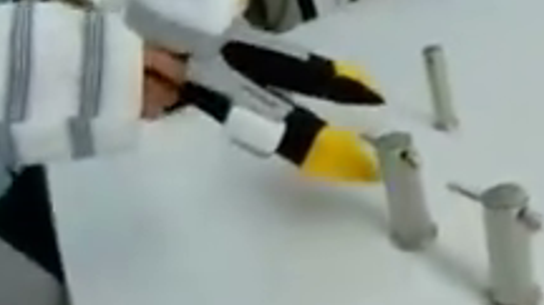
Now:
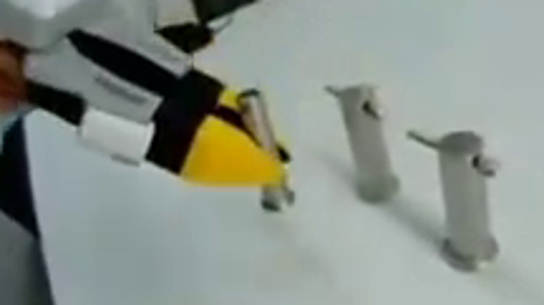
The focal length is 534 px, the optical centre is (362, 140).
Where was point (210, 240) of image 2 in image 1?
[245, 289]
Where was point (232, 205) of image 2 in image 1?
[267, 252]
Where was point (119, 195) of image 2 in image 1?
[149, 239]
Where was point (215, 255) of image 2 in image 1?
out of view
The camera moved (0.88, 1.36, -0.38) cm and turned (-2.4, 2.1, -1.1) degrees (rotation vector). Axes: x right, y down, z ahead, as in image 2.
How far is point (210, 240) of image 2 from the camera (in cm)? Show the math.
Same point in image 1: (245, 289)
Lens distortion: too large to triangulate
Depth by eye: about 29.8 cm
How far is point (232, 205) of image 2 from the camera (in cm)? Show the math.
Same point in image 1: (267, 252)
Lens distortion: small
Corrected for the turn = (267, 252) rotated by (2.4, -2.1, 1.1) degrees = (246, 228)
Parallax in y = 228 - 205 = 23 px
Pixels from centre = 228 - 140 = 88 px
Depth = (focal length * move down - pixels from centre * move ahead) / parallax = (534 * 1.36 - 88 * (-0.38)) / 23 = (726.24 - (-33.44)) / 23 = 759.68 / 23 = 33.0 cm
